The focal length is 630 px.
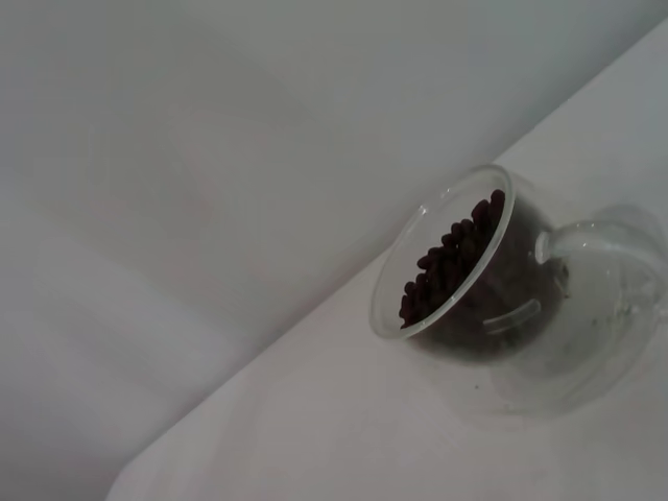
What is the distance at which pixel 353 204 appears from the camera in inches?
20.59

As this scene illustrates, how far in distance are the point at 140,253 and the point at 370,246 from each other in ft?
0.713

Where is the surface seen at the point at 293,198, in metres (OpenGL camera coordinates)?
(-0.040, 0.045, -0.528)

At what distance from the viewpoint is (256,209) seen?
54.1cm

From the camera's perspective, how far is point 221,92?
1.545 feet

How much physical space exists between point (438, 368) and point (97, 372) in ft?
1.649

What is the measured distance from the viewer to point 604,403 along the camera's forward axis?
0.246 meters

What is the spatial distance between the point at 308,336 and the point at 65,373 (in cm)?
34.1

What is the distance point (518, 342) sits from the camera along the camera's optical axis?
24.8 cm

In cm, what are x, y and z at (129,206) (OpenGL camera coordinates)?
(-18.5, 4.0, -55.7)

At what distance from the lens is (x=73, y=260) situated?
0.612 meters

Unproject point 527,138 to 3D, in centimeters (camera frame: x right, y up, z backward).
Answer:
(12.7, 7.8, -43.4)

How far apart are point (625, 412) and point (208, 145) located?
0.371m

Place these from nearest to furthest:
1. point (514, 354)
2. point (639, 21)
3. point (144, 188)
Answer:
1. point (514, 354)
2. point (639, 21)
3. point (144, 188)

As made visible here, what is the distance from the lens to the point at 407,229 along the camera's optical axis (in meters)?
0.303

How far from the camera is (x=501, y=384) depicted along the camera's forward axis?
0.303 m

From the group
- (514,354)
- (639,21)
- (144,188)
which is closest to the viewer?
(514,354)

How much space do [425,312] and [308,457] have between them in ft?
0.676

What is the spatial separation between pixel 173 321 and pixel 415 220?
0.419 metres

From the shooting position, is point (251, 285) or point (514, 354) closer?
point (514, 354)

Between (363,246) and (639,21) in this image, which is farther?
(363,246)

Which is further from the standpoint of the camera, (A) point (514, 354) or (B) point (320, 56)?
(B) point (320, 56)

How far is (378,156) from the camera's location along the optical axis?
48.9 centimetres
